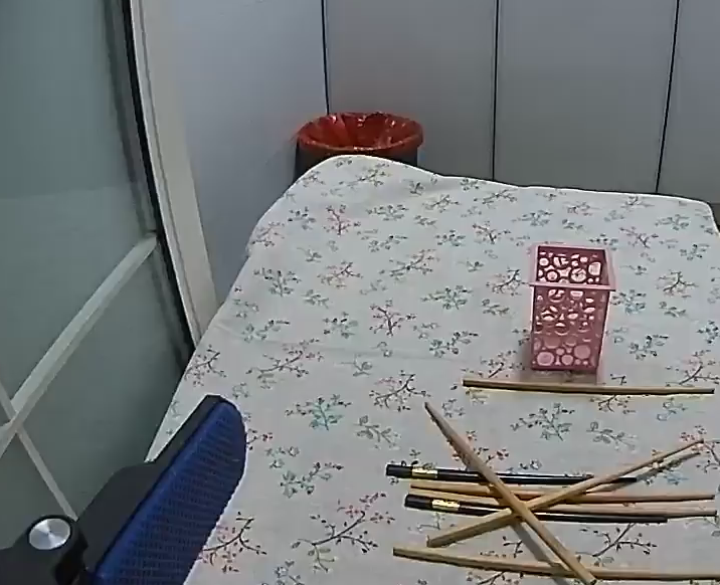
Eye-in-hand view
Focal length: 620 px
the pink holder @ [572, 308] vs the scattered chopsticks @ [557, 512] farther ... the pink holder
range to the surface at [694, 433] ... 47 centimeters
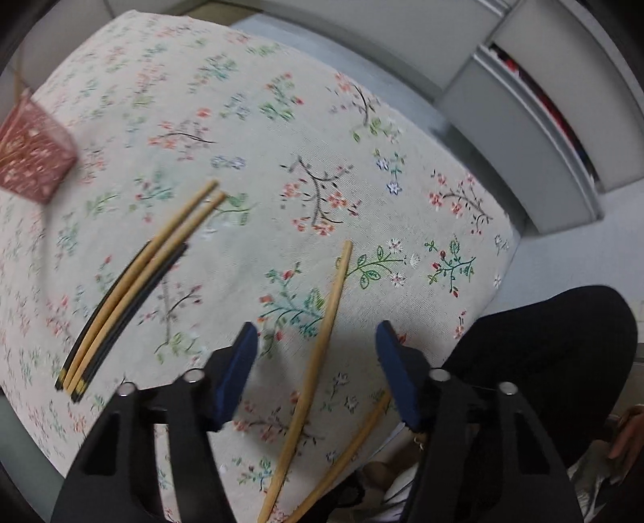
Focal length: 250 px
range to the bamboo chopstick @ [318, 354] ... 13 centimeters
